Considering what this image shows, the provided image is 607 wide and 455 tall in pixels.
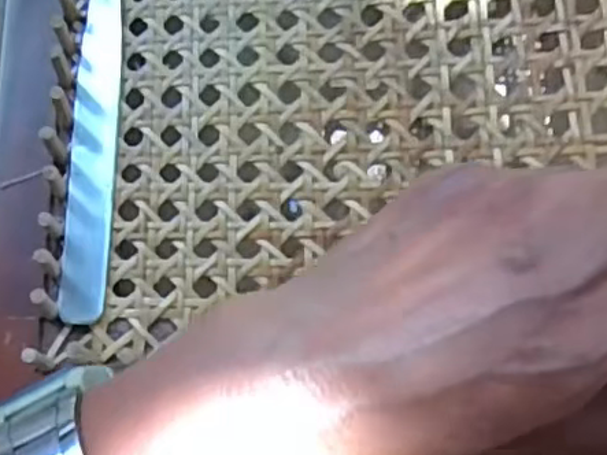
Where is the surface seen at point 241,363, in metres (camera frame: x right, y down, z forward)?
(-0.014, 0.031, 0.176)

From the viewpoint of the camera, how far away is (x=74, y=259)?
0.268 meters

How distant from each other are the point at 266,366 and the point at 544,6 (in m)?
0.199

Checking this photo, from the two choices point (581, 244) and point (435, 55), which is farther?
point (435, 55)

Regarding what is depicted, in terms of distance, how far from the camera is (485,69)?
300 millimetres

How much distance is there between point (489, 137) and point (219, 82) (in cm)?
9.8

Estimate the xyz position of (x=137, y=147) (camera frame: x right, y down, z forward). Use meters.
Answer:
(-0.062, -0.030, 0.285)

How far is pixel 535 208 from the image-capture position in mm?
200

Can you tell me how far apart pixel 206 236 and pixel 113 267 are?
0.035 m

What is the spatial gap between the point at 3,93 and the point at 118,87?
0.151 feet

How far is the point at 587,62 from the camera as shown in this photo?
30.2 cm

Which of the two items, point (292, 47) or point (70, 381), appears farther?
point (292, 47)

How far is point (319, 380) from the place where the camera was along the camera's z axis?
171 millimetres

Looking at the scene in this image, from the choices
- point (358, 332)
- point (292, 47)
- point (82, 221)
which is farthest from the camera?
point (292, 47)

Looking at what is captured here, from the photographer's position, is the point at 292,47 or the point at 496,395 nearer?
the point at 496,395

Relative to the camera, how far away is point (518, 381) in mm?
184

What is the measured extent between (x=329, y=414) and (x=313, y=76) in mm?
160

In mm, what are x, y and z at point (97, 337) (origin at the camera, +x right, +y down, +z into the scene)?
(-71, 38, 259)

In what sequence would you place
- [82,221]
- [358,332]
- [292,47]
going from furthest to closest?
[292,47]
[82,221]
[358,332]

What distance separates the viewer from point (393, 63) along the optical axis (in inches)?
11.80

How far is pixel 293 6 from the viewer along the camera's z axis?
1.012ft

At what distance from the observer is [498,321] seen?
0.599ft

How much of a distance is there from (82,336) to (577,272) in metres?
0.156
